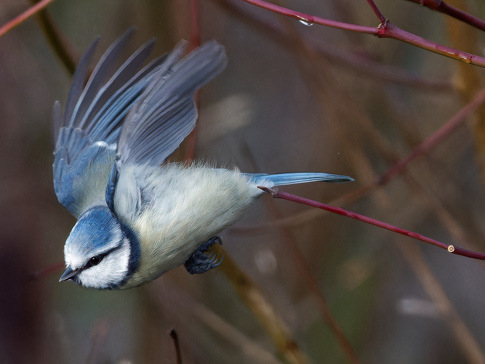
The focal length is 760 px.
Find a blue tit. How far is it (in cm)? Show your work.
Location: (137, 169)
Opposite edges: (130, 28), (150, 280)
Span in the image = sqrt((150 - 130)^2 + (280 - 28)^2) = 253 px
Actual span ≈ 9.2 cm
Depth = focal length * actual span / span in the image = 760 * 9.2 / 253 = 27.6 cm
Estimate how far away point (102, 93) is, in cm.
28.0
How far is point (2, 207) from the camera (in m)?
0.385
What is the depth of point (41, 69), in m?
0.395
